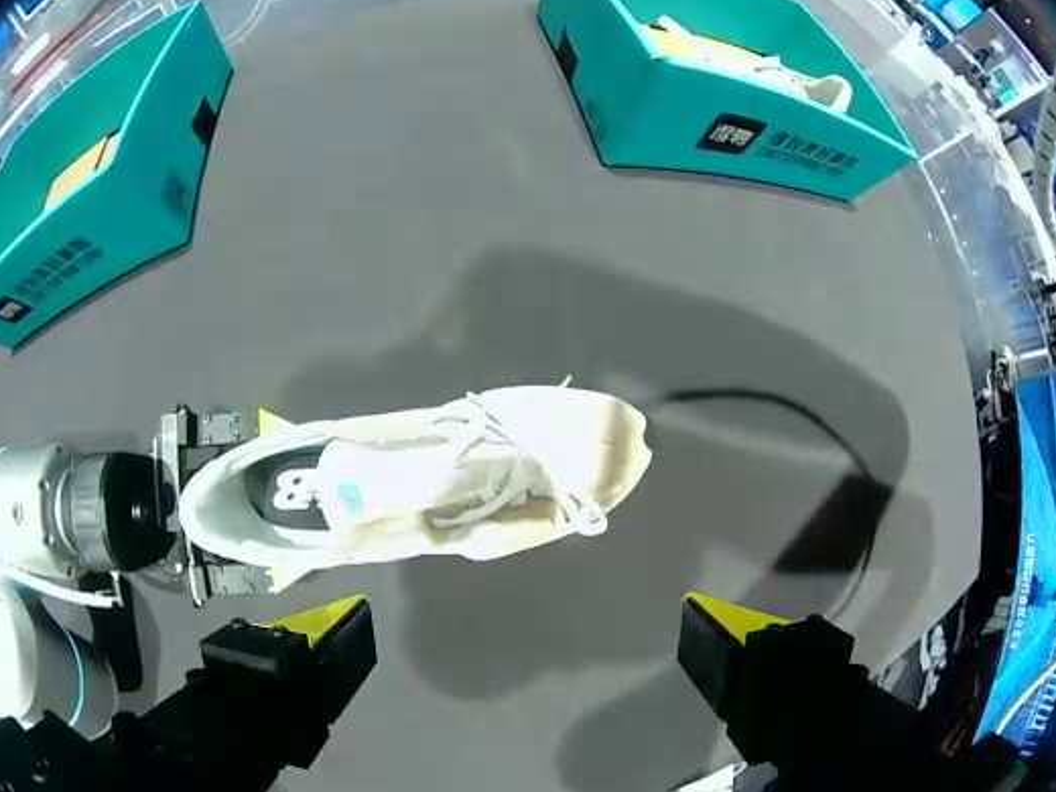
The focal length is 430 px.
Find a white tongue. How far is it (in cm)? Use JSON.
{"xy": [370, 484], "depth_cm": 20.9}
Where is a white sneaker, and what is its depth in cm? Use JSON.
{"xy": [506, 470], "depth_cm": 22.7}
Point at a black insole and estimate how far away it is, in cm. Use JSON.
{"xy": [277, 480], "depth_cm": 24.6}
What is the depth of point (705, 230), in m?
0.343
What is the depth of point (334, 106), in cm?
29.9
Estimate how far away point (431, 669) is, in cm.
29.7
